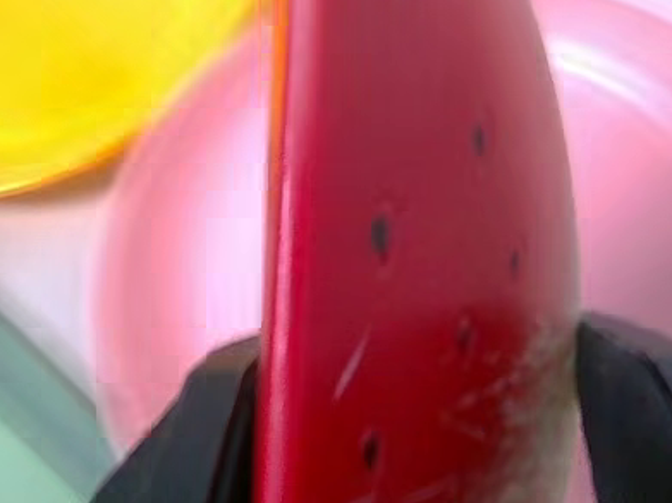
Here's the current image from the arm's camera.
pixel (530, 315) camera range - 9.0 centimetres.
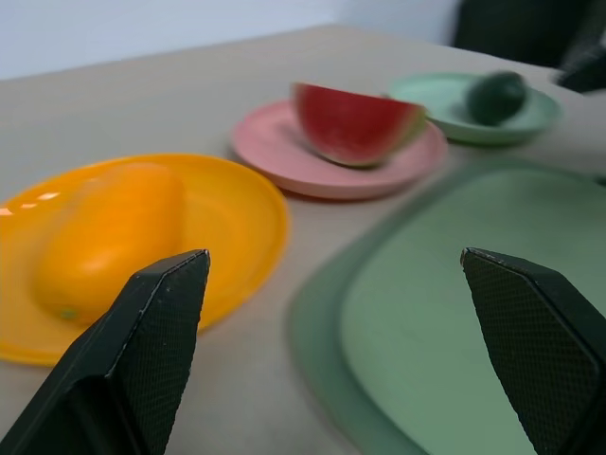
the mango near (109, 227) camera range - 19.1 centimetres.
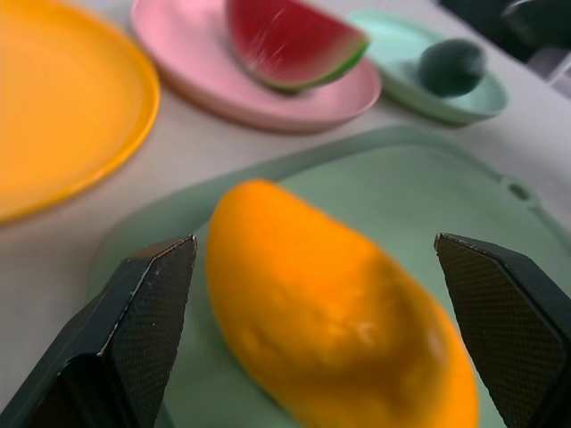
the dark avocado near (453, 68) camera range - 33.3 centimetres.
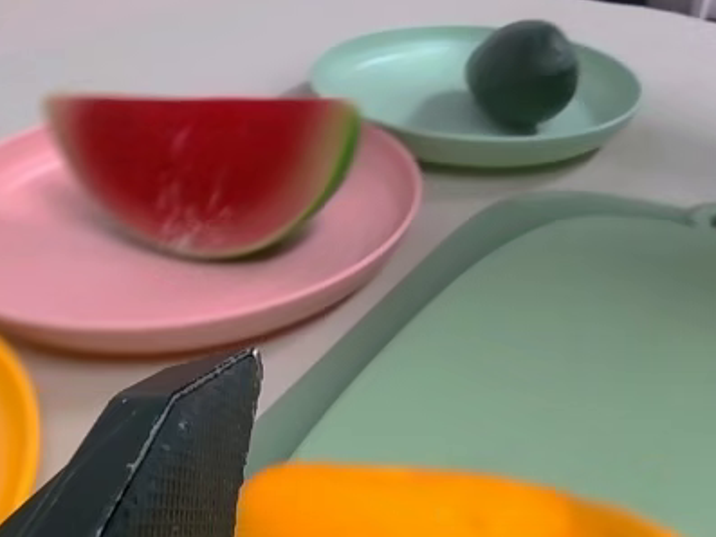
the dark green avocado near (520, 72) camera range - 37.8 centimetres.
